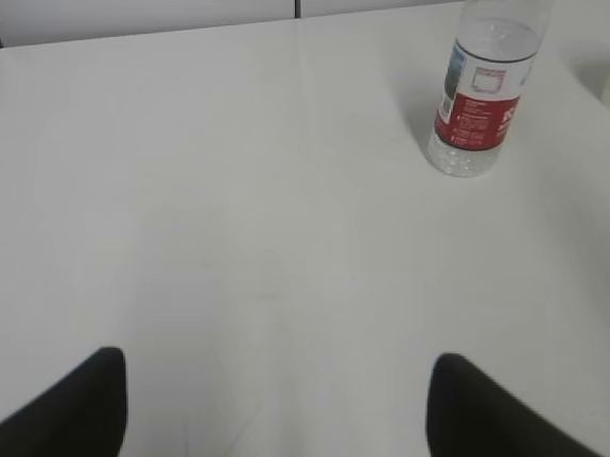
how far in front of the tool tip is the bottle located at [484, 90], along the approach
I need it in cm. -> ~32.5 cm
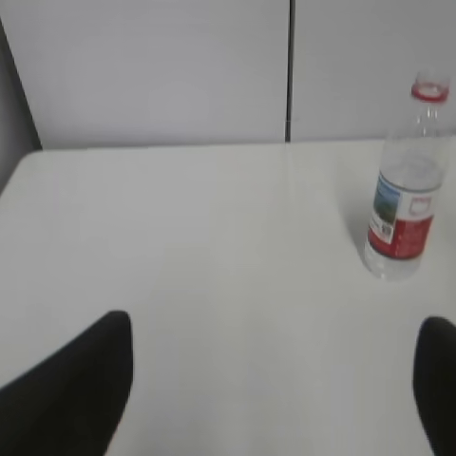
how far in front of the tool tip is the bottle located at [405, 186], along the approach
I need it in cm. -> ~32.1 cm
